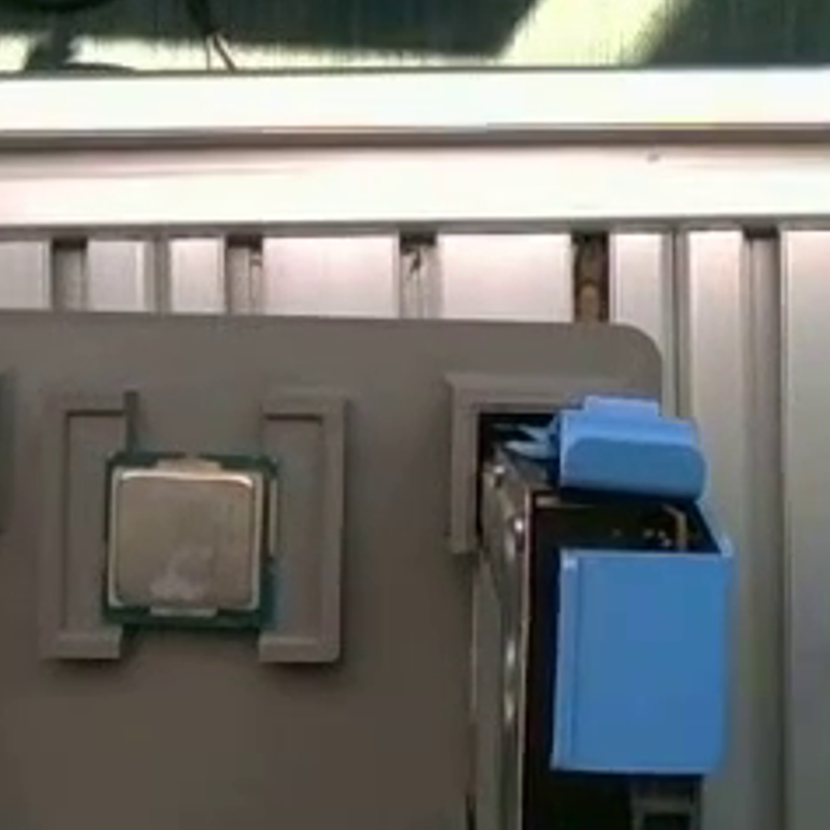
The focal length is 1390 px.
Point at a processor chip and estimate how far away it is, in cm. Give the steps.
Location: (187, 516)
Edges: (189, 457), (189, 625)
Span in the image = 625 - 457 = 168 px
Actual span: about 3.6 cm
Depth = focal length * actual span / span in the image = 1390 * 3.6 / 168 = 29.8 cm
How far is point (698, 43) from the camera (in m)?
1.166
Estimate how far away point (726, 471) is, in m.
0.325
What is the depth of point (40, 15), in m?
1.145
